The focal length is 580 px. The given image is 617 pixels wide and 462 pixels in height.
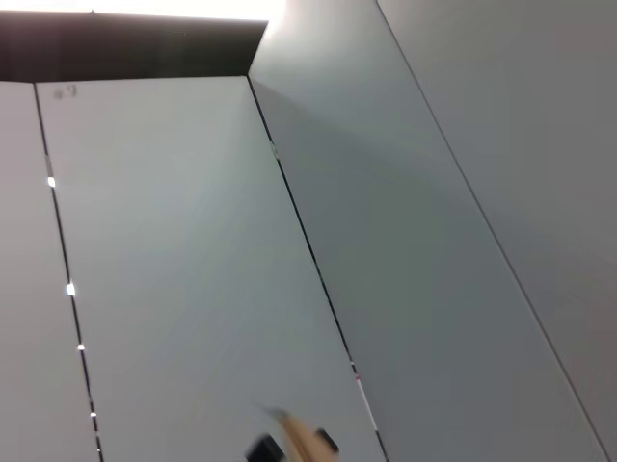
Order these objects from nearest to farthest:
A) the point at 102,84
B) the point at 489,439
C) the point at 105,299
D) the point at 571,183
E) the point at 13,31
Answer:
the point at 571,183, the point at 489,439, the point at 105,299, the point at 102,84, the point at 13,31

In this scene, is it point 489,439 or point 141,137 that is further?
point 141,137

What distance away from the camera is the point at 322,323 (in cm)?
98.6

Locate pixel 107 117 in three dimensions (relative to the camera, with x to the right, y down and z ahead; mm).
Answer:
(-369, -204, 1046)

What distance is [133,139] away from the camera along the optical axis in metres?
1.042

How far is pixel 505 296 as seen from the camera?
26.73 inches

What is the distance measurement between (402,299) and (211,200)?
39.5cm

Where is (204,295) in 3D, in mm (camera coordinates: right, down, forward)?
(-178, 103, 944)

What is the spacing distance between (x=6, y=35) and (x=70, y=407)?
1981mm

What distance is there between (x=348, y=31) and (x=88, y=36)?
1.896 meters

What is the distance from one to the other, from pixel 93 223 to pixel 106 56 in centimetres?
175.3

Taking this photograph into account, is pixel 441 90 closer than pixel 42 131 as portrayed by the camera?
Yes

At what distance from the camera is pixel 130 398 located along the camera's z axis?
83.9 cm

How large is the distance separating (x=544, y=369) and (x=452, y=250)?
178 mm

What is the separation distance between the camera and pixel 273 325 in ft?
3.136

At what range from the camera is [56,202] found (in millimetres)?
943

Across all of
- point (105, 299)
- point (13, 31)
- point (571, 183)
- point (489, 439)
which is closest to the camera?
point (571, 183)

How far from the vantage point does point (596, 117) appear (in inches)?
22.06

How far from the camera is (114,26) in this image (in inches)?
97.15

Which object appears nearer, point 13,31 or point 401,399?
point 401,399

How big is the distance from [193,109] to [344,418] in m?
0.631

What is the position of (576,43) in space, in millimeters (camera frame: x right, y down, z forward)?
(252, -183, 570)

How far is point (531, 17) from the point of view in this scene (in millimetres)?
611
